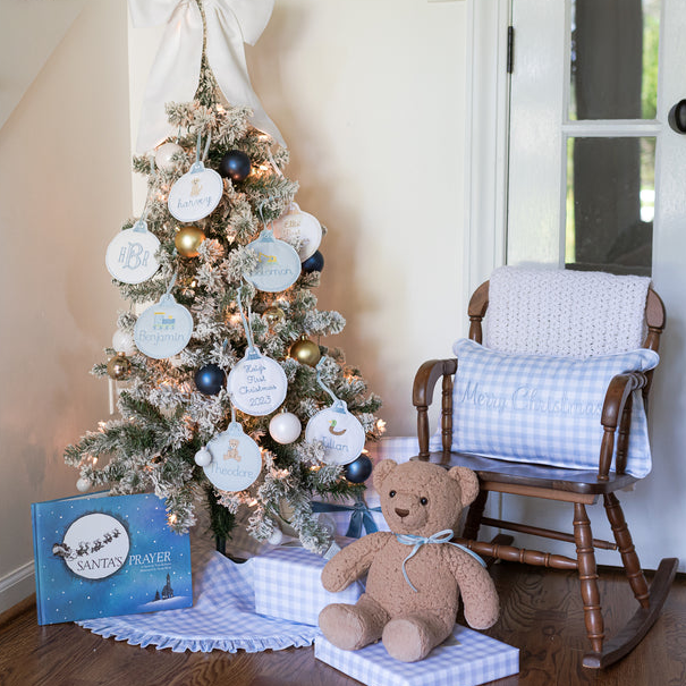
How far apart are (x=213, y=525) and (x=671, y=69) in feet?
5.07

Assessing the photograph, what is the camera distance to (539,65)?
7.79 ft

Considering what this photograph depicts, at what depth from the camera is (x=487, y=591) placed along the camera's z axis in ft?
6.02

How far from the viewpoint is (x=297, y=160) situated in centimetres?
256

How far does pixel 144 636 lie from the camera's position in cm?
195

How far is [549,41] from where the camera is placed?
7.74 ft

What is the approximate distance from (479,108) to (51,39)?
104 centimetres

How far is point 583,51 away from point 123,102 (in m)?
1.22

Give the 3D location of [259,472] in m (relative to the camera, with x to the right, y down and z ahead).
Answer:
(-0.18, 0.27, 1.99)

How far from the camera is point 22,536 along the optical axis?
217 centimetres

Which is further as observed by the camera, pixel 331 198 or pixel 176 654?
pixel 331 198

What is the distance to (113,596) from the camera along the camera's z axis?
2.04 meters

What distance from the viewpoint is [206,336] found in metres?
2.03

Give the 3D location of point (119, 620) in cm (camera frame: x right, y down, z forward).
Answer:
(-48, 59, 203)

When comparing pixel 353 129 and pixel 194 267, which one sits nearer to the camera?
pixel 194 267

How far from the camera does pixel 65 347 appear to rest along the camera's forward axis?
2.32 meters

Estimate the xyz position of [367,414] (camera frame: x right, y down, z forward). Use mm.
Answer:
(55, 158, 2116)

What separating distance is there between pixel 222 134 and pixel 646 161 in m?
1.04

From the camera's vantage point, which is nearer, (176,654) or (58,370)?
(176,654)

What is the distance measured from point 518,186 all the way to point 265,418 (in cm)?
89

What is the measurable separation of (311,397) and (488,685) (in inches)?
27.4
